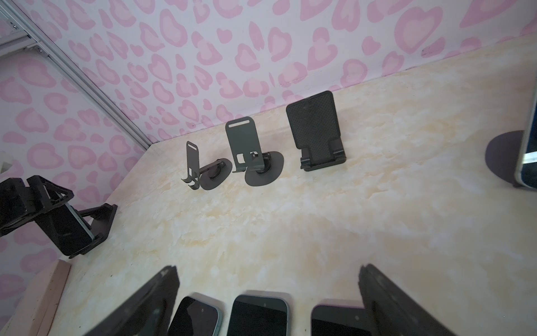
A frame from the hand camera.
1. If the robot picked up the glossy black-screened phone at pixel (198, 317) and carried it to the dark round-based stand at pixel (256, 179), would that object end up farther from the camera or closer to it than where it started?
Farther.
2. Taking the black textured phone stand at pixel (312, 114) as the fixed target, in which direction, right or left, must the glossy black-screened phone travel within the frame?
Right.
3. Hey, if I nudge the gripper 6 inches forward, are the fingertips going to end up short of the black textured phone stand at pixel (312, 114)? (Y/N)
Y.
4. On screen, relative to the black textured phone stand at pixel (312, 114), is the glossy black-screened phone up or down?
Down.
